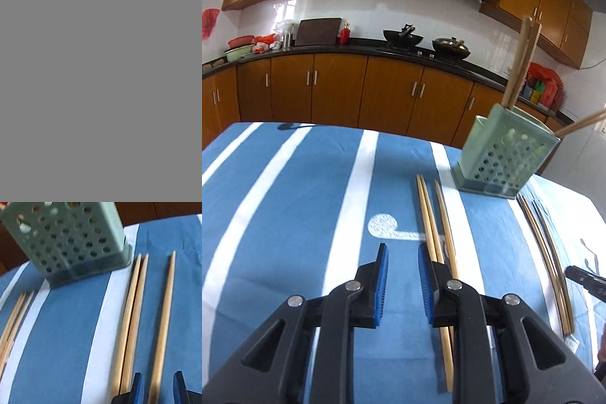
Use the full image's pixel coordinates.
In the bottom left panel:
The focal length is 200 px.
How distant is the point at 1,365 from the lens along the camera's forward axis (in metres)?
0.236

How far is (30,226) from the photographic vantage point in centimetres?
22.8

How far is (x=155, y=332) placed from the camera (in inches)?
6.56

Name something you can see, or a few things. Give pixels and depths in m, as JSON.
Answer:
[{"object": "single chopstick", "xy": [164, 326], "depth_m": 0.164}]

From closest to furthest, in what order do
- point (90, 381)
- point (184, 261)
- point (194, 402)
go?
1. point (194, 402)
2. point (90, 381)
3. point (184, 261)

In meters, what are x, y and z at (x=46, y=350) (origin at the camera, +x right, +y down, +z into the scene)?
(-0.065, 0.051, 0.217)

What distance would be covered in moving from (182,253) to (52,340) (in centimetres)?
19.1

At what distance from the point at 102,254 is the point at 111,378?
0.156 m

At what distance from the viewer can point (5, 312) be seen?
0.340 meters

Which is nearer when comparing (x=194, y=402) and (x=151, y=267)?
(x=194, y=402)

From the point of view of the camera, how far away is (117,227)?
239 millimetres

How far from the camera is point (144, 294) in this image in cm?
20.6

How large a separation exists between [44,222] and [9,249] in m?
1.821

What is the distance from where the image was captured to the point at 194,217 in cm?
29.2

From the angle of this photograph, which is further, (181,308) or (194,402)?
(181,308)

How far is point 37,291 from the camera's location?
0.328 meters

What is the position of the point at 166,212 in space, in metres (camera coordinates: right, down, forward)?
(0.424, -0.666, 1.260)

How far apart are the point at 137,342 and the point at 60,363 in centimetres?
8.2
